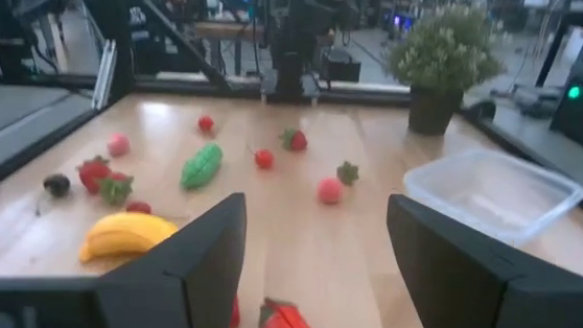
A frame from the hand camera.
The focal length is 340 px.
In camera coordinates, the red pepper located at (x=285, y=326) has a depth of 224mm.
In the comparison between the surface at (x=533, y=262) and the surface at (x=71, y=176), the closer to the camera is the surface at (x=533, y=262).
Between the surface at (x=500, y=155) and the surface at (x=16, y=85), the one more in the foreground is the surface at (x=500, y=155).
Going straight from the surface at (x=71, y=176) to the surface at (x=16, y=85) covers 523mm.
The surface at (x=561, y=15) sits 3688mm from the camera.
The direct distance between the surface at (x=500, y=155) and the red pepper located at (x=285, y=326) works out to 356mm.
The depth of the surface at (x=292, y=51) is 682mm.
